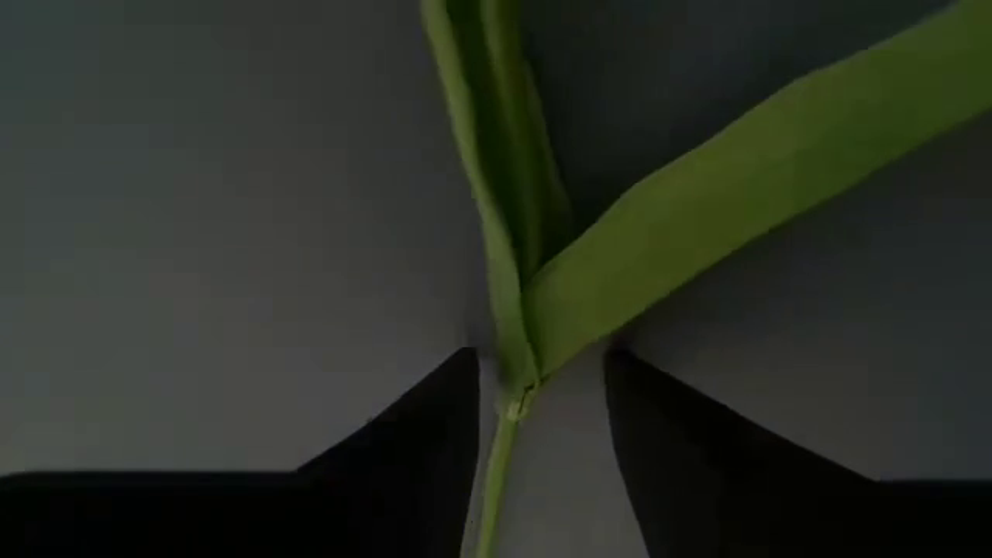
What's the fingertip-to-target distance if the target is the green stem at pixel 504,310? Roughly 2.3 centimeters.
